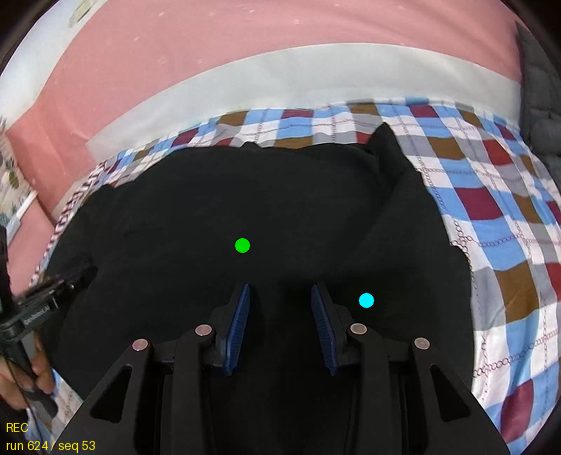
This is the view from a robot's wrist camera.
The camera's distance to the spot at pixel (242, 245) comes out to 14.7 cm.
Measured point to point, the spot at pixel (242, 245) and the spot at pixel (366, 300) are 8.8 cm apart.
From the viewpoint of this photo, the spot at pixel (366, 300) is 11.4 cm away.
